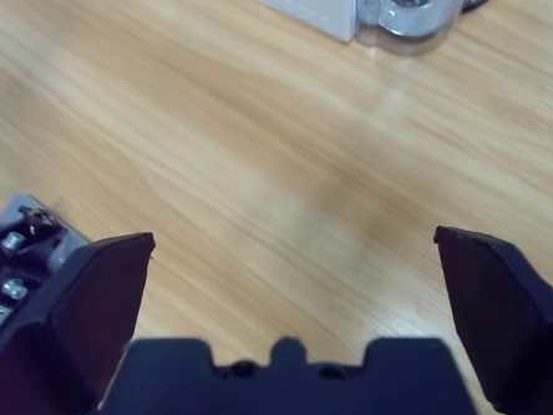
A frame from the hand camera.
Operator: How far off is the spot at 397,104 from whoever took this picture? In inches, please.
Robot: 12.3
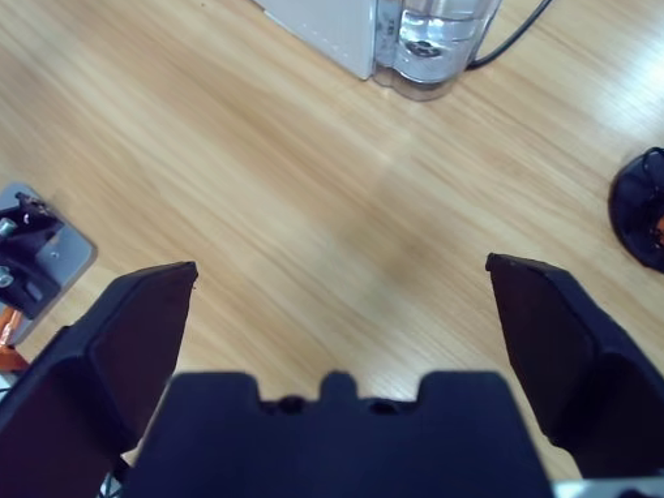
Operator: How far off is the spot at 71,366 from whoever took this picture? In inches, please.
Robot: 2.9
